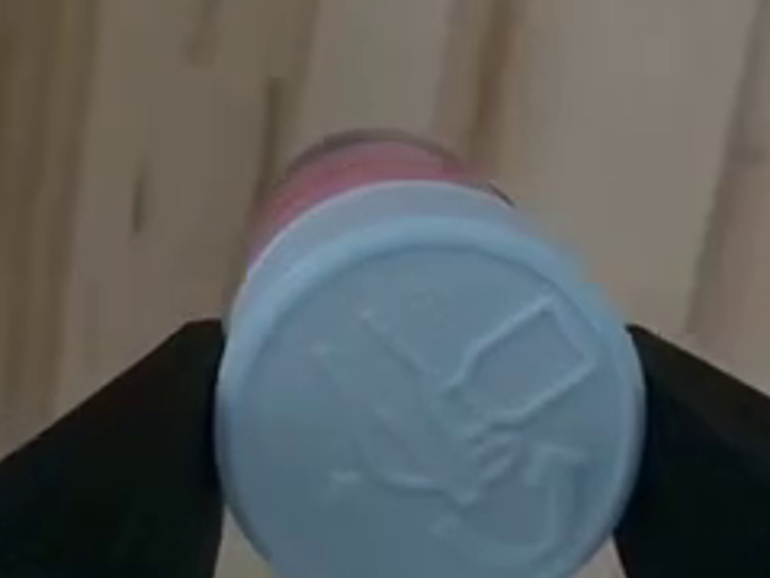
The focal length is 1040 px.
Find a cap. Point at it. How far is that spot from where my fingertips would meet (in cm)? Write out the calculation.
Where the fingertips would meet: at (427, 383), depth ≈ 11.0 cm
Cap: at (428, 374), depth ≈ 8.9 cm
Ahead = object depth − fingertip depth = 8.9 − 11.0 = -2.1 cm
Right of the fingertips ≈ -0.2 cm
Down from the fingertips ≈ -0.4 cm
Total distance = √(ahead² + right² + down²) = √((-2.1)² + (-0.2)² + (-0.4)²) = 2.1 cm
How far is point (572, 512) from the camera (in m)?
0.09
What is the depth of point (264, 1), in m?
0.33
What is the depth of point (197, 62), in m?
0.34
